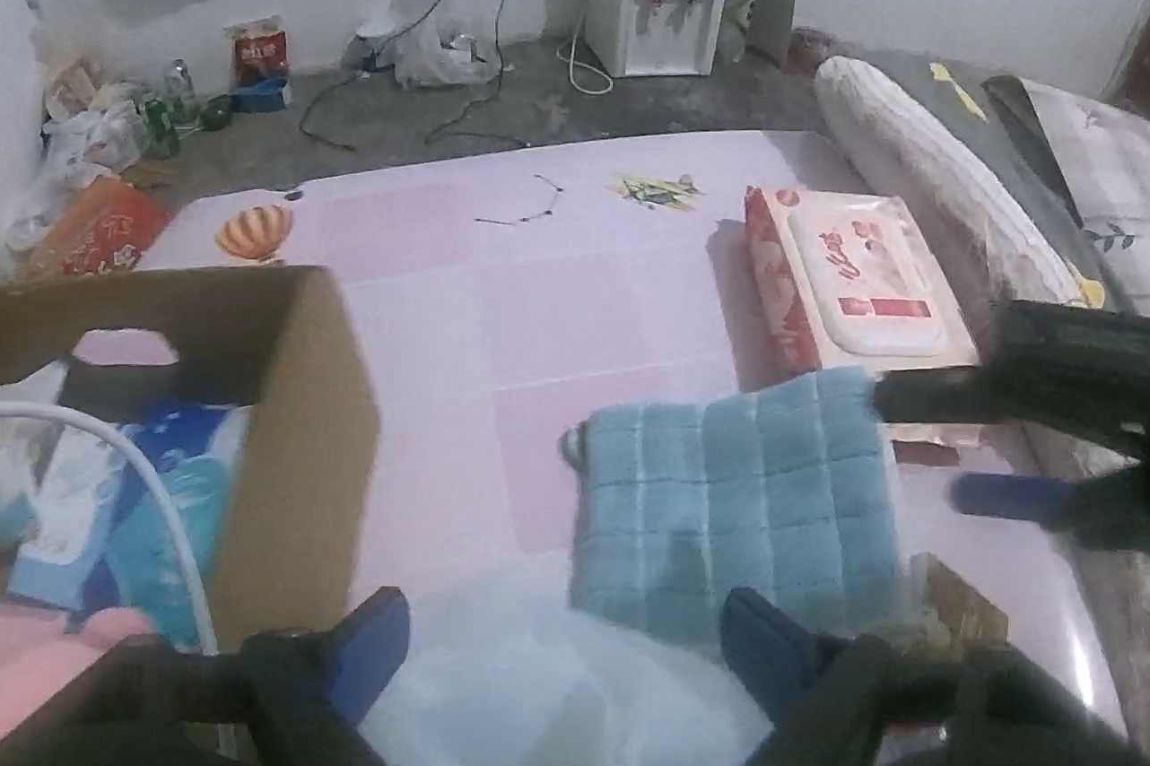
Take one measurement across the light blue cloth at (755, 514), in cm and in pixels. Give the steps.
Real span ≈ 14.4 cm
Edges: (576, 540), (890, 495)
Apparent span = √((890 − 576)² + (540 − 495)²) = 317 px
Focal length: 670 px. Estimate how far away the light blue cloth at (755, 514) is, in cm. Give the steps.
Distance from the camera = focal length × real span ÷ apparent span = 670 × 14.4 ÷ 317 = 30.4 cm
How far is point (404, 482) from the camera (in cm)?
32.7
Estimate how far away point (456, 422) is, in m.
0.346
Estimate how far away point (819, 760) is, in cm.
6.5
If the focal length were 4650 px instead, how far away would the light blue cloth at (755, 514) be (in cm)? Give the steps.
Distance from the camera = focal length × real span ÷ apparent span = 4650 × 14.4 ÷ 317 = 211.2 cm
